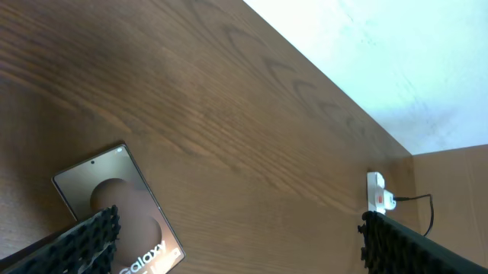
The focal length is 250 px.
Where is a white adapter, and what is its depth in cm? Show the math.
Location: (382, 202)
Edge pixels: (368, 193), (390, 192)
Apparent size = √((390 - 368)² + (193 - 192)²) = 22 px
Actual size ≈ 5.8 cm
Depth = focal length × actual size / apparent size = 250 × 5.8 / 22 = 65.9 cm
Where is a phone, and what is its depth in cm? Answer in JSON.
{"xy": [101, 183], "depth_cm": 26.8}
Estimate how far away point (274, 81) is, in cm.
52.7
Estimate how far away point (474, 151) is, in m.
0.921
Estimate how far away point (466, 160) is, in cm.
92.8
